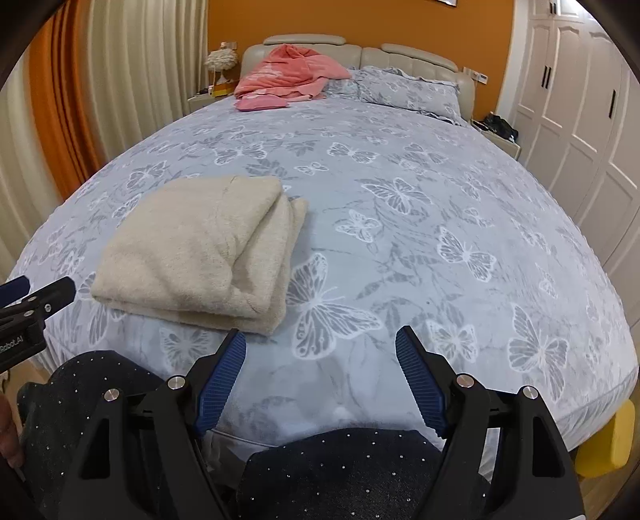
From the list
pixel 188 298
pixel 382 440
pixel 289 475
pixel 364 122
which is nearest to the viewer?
pixel 289 475

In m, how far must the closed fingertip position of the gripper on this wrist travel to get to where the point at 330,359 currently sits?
0.11

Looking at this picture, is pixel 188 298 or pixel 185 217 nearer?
pixel 188 298

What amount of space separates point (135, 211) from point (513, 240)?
0.67 metres

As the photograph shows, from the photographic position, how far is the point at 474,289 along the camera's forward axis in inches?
11.87

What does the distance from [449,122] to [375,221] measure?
52.83 inches

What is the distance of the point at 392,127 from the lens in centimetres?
85.3

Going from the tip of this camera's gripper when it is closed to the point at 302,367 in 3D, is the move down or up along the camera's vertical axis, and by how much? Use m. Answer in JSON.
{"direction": "down", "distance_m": 0.057}

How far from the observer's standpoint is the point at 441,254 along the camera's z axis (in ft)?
1.13

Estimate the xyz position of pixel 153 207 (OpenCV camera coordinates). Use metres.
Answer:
(-0.227, -0.084, 0.272)

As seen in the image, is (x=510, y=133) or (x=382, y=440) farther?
(x=510, y=133)

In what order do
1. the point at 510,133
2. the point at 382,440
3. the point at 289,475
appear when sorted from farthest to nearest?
1. the point at 510,133
2. the point at 382,440
3. the point at 289,475

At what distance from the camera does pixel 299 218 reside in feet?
1.13

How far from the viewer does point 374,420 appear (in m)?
0.19

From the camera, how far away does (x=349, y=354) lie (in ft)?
0.77

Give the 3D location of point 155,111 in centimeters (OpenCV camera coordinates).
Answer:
(-123.0, -116.4, 124.1)

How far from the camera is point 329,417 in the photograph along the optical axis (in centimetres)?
19.2

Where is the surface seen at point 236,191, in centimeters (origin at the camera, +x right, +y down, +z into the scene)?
(-11.4, -10.3, 30.6)

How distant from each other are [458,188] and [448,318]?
39.6 centimetres

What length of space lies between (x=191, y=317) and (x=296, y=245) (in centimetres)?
16.8

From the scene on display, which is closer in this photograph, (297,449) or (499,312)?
(297,449)

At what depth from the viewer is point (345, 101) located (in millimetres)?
1174

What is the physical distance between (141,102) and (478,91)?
271.0 centimetres

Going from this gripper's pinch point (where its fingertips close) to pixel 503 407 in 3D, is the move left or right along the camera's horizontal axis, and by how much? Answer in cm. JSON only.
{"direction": "right", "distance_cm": 6.3}

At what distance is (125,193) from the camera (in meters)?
0.42

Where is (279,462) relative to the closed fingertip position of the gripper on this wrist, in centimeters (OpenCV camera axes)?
(-3.2, 10.4, 0.9)

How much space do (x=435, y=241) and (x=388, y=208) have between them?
10.3 cm
